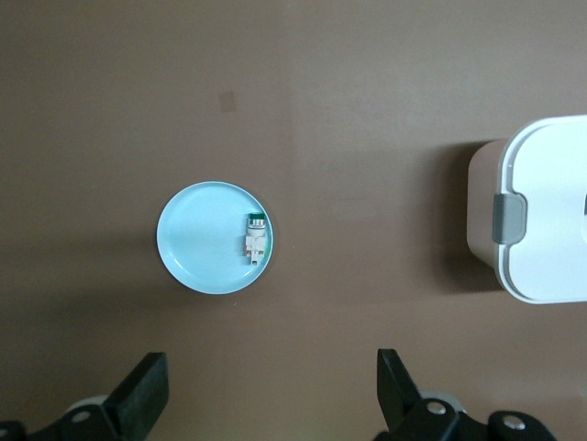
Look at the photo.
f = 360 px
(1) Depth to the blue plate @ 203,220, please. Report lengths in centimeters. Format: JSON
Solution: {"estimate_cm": 58.0}
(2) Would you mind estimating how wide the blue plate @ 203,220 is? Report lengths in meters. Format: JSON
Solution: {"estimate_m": 0.184}
